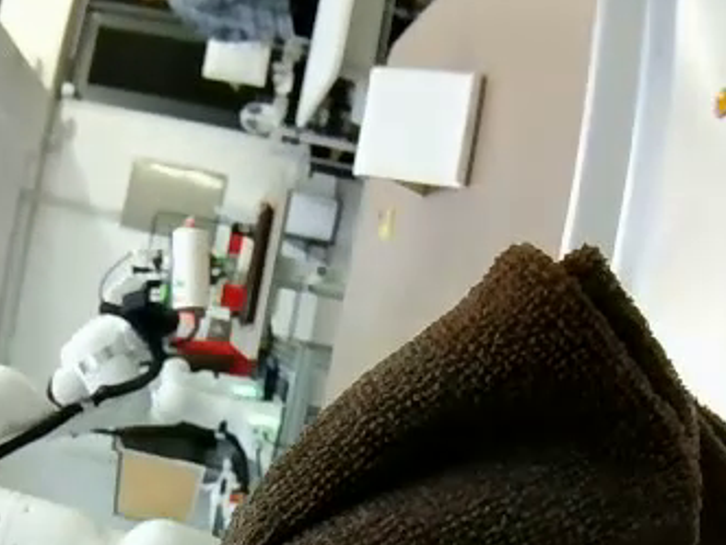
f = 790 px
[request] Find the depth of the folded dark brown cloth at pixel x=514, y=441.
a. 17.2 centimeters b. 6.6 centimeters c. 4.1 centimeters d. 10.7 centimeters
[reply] d
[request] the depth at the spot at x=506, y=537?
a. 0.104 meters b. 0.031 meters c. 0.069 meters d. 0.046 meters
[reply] a
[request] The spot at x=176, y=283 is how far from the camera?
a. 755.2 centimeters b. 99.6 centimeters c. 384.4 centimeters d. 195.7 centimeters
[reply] b
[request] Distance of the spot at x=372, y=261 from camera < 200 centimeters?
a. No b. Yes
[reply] b
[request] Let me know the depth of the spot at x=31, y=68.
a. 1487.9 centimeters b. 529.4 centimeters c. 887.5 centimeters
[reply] b
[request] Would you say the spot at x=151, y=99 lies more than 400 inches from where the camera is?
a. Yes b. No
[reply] b
